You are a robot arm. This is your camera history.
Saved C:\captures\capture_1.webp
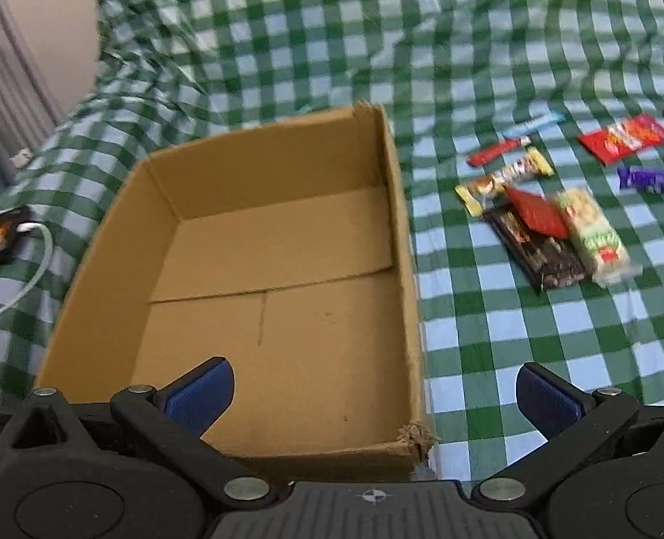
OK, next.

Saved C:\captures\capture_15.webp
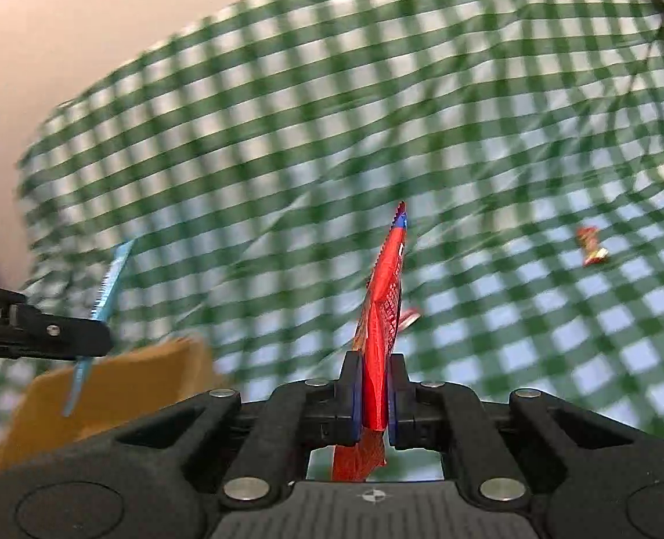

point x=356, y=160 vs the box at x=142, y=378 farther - point x=356, y=160
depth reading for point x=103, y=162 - 65 centimeters
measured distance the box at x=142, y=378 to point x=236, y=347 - 17 centimeters
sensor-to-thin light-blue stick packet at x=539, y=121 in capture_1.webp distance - 52 centimeters
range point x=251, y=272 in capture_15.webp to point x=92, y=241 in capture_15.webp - 32 centimeters
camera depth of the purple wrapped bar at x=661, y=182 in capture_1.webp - 38 centimeters
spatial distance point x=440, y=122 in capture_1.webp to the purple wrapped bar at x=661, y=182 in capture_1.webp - 31 centimeters
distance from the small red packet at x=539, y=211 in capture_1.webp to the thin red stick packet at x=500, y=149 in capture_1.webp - 14 centimeters
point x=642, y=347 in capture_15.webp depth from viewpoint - 34 centimeters
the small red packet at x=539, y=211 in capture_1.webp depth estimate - 40 centimeters
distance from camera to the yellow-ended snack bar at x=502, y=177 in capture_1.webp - 45 centimeters
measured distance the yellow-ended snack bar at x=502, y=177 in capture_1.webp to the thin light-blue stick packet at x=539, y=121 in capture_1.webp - 15 centimeters
